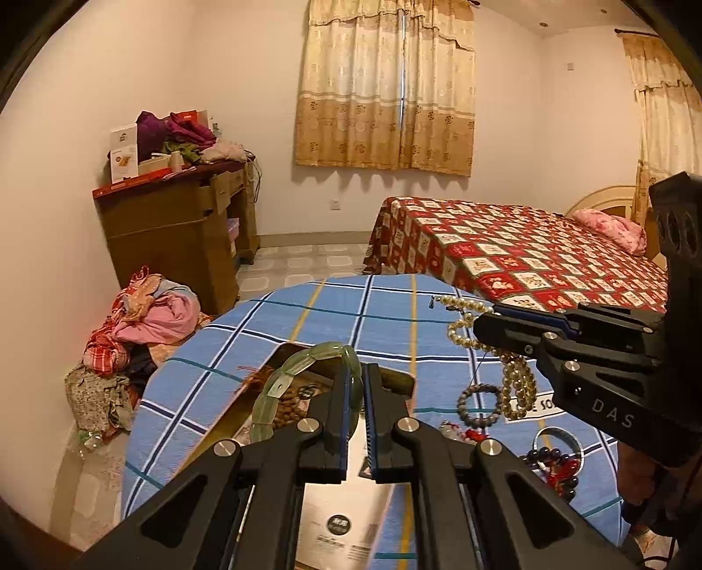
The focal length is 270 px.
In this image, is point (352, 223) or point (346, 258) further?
point (352, 223)

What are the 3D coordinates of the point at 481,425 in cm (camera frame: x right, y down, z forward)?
(13.3, 12.9, 23.9)

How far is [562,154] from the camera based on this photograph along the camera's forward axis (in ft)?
5.919

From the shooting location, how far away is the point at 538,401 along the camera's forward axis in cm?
25.4

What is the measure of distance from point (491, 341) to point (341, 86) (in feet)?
7.118

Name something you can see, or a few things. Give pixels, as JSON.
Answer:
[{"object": "green jade bracelet", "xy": [281, 382]}]

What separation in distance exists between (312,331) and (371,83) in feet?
6.849

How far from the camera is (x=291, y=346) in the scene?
28.0 centimetres

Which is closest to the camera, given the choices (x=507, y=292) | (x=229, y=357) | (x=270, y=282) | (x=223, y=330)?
(x=229, y=357)

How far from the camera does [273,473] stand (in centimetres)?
5.7

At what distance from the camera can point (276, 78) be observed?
4.786 ft

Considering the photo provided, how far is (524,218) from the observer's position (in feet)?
4.043

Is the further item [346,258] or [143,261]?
[346,258]

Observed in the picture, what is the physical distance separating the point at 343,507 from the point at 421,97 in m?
2.363

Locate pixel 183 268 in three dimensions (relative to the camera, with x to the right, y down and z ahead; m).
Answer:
(-0.760, -0.149, 1.024)

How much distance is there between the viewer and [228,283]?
51.98 inches

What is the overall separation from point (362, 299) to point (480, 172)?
2304mm

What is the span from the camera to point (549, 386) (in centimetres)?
26.5
